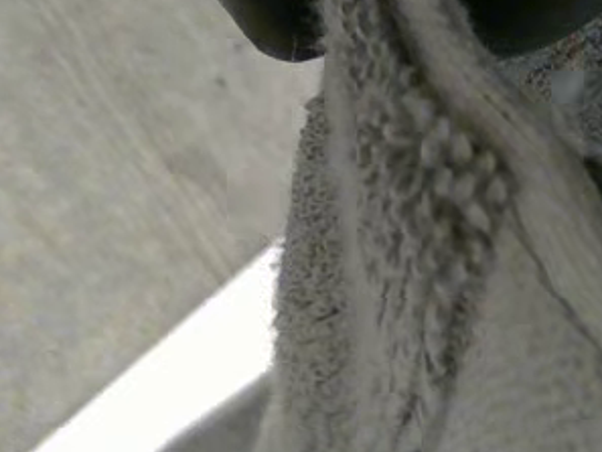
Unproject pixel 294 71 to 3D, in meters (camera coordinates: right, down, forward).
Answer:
(-0.006, -0.152, 0.770)

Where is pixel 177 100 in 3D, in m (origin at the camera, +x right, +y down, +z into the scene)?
(-0.111, -0.114, 0.709)

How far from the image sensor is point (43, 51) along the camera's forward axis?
65.0 centimetres

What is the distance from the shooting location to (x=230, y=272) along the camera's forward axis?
2.406ft

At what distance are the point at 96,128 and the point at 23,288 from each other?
14.4cm

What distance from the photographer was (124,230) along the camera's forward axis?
2.248 ft

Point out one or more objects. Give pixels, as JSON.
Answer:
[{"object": "towel", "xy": [495, 341]}]

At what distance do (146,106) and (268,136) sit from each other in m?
0.123

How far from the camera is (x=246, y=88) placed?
743 millimetres

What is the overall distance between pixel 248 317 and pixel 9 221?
0.206 metres

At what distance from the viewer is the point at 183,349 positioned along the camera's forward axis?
2.160 feet

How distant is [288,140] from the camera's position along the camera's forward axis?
30.13 inches

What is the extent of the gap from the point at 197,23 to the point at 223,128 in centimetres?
10.0

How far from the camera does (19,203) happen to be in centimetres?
64.1

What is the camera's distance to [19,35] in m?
0.640
